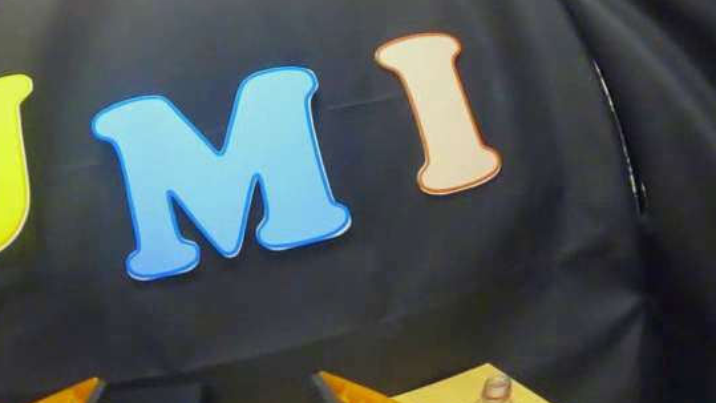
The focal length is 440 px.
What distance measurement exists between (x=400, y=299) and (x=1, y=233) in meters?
0.638

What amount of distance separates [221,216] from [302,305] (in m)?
0.198

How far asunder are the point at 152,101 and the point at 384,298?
0.492m

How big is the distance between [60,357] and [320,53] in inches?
26.87

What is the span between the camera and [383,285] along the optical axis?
66.8 cm

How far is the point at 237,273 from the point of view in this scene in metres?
0.594

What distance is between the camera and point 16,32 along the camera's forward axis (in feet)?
1.527

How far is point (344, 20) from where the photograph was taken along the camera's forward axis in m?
0.645

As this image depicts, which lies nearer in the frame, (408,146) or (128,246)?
(128,246)

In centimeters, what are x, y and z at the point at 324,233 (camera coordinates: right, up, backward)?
(-4.8, -5.3, -62.9)

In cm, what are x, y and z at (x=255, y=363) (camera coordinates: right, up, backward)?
(-14.4, -28.9, -61.2)

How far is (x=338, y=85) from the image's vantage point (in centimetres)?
63.8

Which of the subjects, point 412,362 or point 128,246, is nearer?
point 128,246

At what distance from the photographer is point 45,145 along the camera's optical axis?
491 millimetres

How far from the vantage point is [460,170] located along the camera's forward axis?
2.297ft

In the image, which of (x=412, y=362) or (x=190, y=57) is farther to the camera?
(x=412, y=362)

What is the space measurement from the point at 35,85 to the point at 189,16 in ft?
0.891

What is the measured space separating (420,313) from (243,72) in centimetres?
51.5

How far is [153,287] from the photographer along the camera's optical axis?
0.553 meters

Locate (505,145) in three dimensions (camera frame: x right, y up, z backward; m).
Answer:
(0.274, 0.109, -0.735)

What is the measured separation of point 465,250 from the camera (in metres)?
0.710
